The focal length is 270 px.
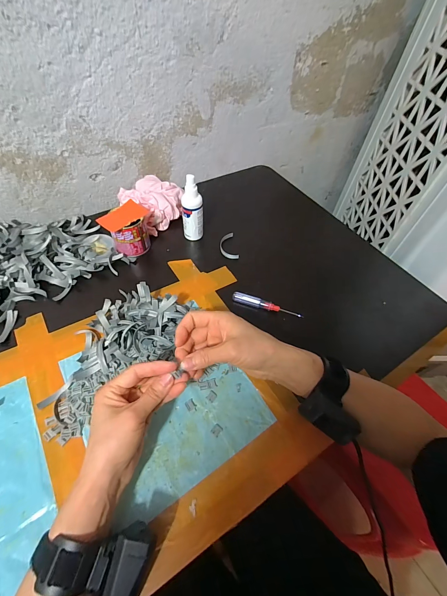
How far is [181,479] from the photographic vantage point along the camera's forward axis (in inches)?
12.35

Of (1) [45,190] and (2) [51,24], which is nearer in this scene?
(2) [51,24]

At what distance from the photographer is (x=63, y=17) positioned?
371 mm

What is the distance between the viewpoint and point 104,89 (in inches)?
17.68

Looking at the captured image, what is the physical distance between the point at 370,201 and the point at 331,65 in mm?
350

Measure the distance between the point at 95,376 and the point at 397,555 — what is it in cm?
69.2

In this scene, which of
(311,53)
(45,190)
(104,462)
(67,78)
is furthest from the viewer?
(311,53)

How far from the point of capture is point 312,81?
654 millimetres

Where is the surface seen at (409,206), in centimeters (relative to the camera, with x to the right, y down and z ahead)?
(43.1, -21.1, 62.1)

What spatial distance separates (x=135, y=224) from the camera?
1.536 feet

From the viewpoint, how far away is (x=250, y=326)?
325 mm

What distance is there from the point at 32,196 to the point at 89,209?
101 mm

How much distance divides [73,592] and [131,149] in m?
0.629

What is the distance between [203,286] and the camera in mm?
482

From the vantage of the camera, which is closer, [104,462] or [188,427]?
[104,462]

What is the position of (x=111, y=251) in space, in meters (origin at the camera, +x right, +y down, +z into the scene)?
(-0.210, -0.086, 0.500)

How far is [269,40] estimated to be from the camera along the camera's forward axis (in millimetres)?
536

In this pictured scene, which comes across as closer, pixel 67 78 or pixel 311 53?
pixel 67 78

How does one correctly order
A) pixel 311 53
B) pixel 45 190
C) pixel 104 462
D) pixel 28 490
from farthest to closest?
pixel 311 53, pixel 45 190, pixel 28 490, pixel 104 462

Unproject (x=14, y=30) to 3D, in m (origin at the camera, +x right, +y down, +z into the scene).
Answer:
(-0.278, -0.355, 0.356)

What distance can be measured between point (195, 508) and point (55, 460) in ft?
0.566

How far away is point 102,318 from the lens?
1.344 ft

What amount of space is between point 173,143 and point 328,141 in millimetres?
535
